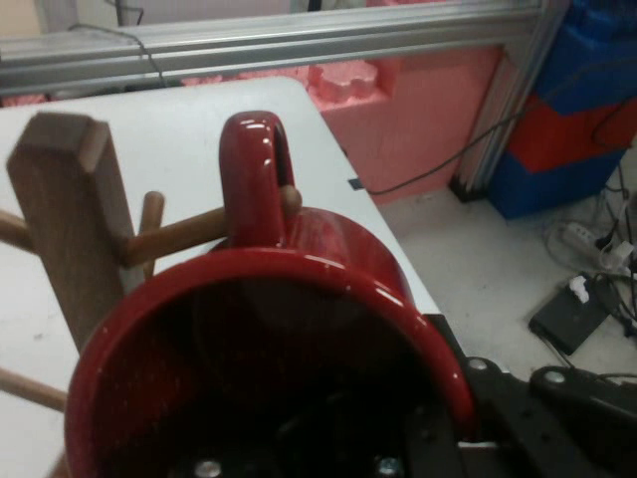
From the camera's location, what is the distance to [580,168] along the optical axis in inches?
56.90

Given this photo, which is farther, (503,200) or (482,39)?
(503,200)

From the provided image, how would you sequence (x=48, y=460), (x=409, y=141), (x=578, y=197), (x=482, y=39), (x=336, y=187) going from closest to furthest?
(x=48, y=460) < (x=336, y=187) < (x=482, y=39) < (x=409, y=141) < (x=578, y=197)

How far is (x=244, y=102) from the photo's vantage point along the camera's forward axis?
2.349 ft

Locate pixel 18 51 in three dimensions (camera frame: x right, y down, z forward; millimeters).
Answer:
(-399, -249, 807)

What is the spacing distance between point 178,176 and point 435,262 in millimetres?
866

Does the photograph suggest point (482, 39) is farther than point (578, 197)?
No

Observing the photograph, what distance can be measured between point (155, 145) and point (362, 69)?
2.161 feet

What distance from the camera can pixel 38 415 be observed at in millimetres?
436

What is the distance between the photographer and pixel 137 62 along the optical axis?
87.5 cm

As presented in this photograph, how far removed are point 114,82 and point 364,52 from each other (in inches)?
16.55

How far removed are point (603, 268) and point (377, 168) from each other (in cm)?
56.0

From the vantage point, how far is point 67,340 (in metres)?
0.479

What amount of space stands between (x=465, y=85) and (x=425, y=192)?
32.1 cm

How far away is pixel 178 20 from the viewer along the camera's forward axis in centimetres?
105.6

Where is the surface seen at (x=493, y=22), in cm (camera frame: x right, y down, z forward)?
(32.3, -40.2, 112.9)

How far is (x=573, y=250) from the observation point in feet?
4.724

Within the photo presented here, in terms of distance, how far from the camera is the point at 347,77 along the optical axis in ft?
3.880

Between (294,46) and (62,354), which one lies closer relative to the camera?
(62,354)

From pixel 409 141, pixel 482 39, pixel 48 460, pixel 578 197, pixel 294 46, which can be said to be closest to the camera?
pixel 48 460

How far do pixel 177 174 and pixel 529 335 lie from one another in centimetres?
90.4

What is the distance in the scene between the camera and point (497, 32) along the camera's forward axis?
1.151 metres

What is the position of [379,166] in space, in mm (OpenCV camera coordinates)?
(138, -163, 1371)
